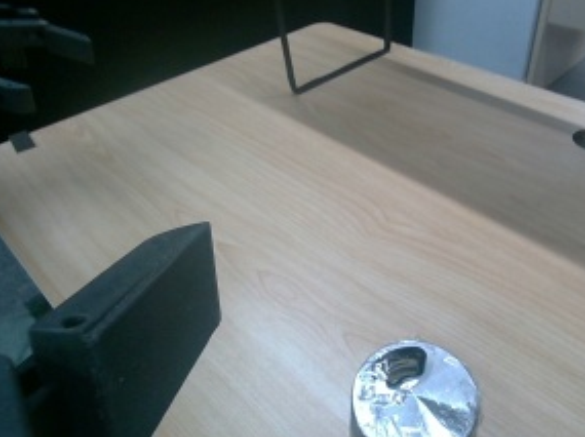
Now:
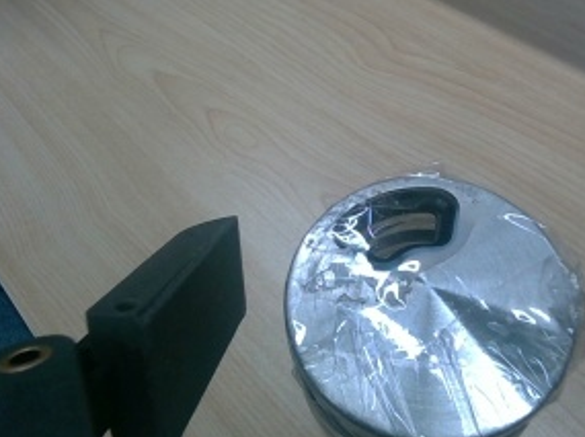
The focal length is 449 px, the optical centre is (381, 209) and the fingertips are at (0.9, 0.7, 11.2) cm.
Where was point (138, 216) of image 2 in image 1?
[217, 352]
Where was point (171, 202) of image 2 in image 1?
[238, 340]
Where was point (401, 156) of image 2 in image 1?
[395, 303]
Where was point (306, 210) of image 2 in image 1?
[333, 344]
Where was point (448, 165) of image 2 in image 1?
[428, 308]
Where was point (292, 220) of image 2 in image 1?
[324, 352]
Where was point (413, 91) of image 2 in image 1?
[401, 252]
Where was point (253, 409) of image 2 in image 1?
out of view
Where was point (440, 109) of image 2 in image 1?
[420, 266]
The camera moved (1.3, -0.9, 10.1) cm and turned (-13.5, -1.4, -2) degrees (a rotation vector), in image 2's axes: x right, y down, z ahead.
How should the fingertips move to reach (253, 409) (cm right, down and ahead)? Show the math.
Match in image 1: out of view, so can't triangulate
Depth by eye ≈ 21.7 cm
Right of the camera = (x - centre x) · depth / focal length = (253 - 381) · 21.7 / 449 = -6.2 cm
Down from the camera = (y - centre y) · depth / focal length = (409 - 209) · 21.7 / 449 = 9.7 cm
From the fingertips = (right, down, depth) - fingertips = (-6.2, 9.7, 21.7) - (0.9, 0.7, 11.2) = (-7.1, 9.0, 10.5) cm
Would closing now pinch that exact spot? no
